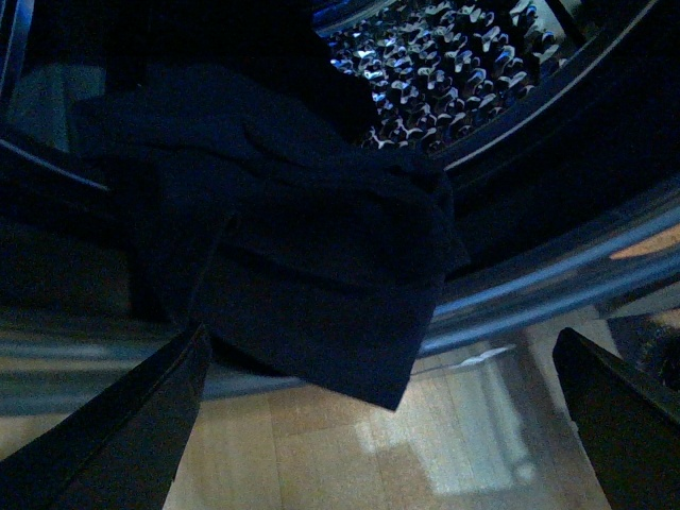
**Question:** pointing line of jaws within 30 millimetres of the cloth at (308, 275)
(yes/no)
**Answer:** No.

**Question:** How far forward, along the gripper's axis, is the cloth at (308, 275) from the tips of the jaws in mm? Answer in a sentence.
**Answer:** I'd say 117 millimetres.

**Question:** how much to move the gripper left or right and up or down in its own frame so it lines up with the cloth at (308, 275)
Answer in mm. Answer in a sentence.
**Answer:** The gripper should go 27 millimetres to the left and 56 millimetres down.

